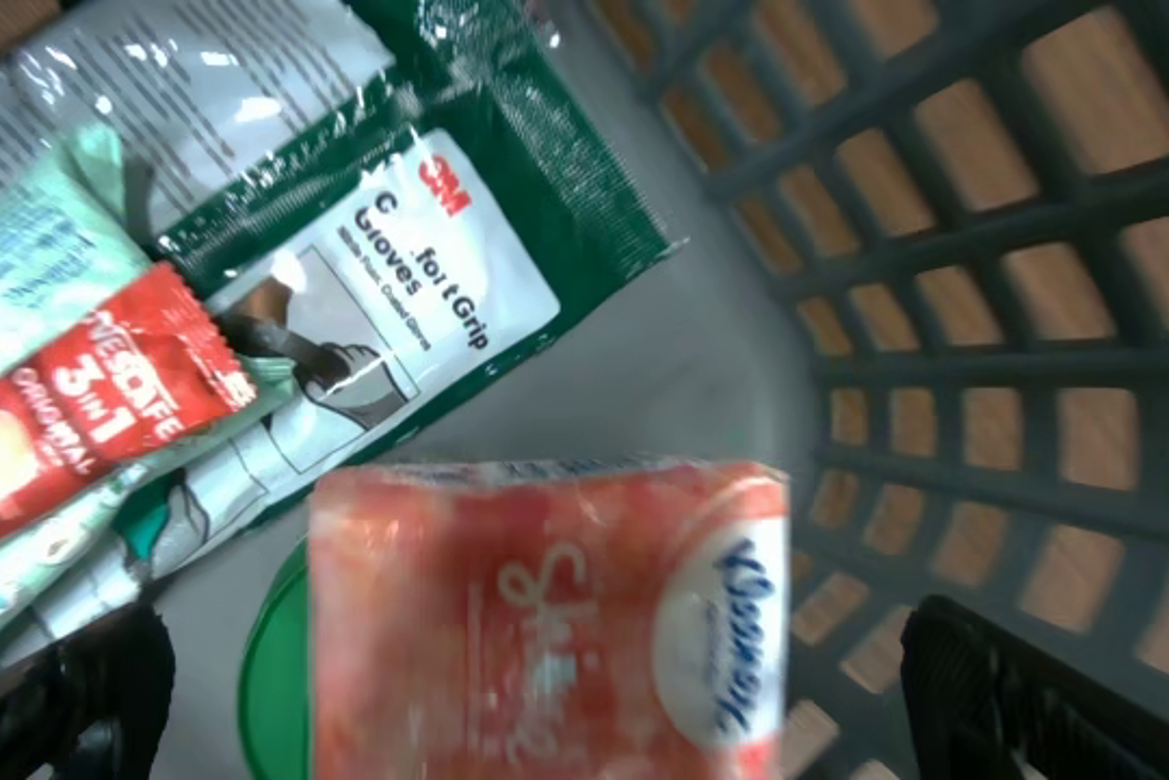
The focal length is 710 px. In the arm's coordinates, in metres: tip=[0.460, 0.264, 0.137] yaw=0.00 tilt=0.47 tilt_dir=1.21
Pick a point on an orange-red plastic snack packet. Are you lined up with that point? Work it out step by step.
Orange-red plastic snack packet: at (135, 380)
Where the gripper would land: (527, 633)
Error right in the picture ≈ -0.073 m
Error up in the picture ≈ 0.035 m
Picture right, in the arm's axes = (cos(yaw), sin(yaw)) = (cos(0.00), sin(0.00)) = (1.000, 0.000)
Picture up, in the arm's axes = (-sin(yaw), cos(yaw)) = (0.000, 1.000)
Move = error right × picture right + error up × picture up = -0.073 × (1.000, 0.000) + 0.035 × (0.000, 1.000) = (-0.073, 0.035) m
Goal = tip + move = (0.460, 0.264) + (-0.073, 0.035) = (0.387, 0.299) m
Distance to move = √((-0.073)² + 0.035²) = 0.081 m
Lined up (within 0.02 m)? 0.081 ≥ 0.02, so no
